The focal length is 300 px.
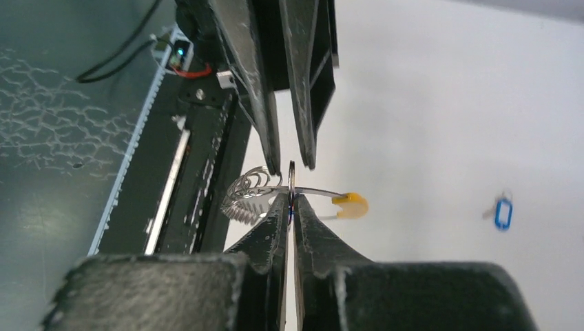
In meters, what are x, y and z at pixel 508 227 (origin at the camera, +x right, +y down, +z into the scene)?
(0.318, 0.091, 0.435)

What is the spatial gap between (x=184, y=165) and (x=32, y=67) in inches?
11.67

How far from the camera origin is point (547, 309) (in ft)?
1.32

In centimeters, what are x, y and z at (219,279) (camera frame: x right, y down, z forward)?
(-0.8, 1.2, 3.2)

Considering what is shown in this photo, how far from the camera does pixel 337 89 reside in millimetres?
496

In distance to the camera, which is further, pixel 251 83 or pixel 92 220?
pixel 92 220

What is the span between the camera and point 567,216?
45.0 cm

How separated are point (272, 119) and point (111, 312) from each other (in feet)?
0.38

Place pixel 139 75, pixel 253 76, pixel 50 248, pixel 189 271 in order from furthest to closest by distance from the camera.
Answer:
pixel 139 75 → pixel 50 248 → pixel 253 76 → pixel 189 271

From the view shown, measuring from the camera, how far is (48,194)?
0.40 metres

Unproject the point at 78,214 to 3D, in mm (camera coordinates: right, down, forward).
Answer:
(-289, 66, 392)

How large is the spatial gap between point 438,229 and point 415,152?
121mm

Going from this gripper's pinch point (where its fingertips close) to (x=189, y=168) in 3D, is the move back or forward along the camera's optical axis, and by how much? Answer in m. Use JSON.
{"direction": "forward", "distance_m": 0.279}

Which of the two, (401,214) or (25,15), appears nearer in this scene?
(401,214)

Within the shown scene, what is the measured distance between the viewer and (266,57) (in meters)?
0.18

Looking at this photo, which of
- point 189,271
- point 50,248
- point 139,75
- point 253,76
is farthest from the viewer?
point 139,75

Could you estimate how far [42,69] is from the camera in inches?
18.12

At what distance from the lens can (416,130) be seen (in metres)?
0.48

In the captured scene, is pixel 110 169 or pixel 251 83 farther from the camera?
pixel 110 169

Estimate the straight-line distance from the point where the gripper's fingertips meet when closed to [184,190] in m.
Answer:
0.31

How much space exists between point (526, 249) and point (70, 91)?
723 mm

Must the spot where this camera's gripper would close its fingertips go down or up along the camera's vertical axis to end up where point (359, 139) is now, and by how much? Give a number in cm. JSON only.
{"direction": "up", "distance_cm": 5.8}

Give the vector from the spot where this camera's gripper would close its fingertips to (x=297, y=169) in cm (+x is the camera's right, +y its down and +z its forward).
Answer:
(0.6, -1.2, 29.3)

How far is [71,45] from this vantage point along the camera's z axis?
480 mm

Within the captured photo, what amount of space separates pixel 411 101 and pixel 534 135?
216 millimetres

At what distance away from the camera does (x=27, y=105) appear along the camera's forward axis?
1.438 ft

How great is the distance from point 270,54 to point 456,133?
1.369 feet
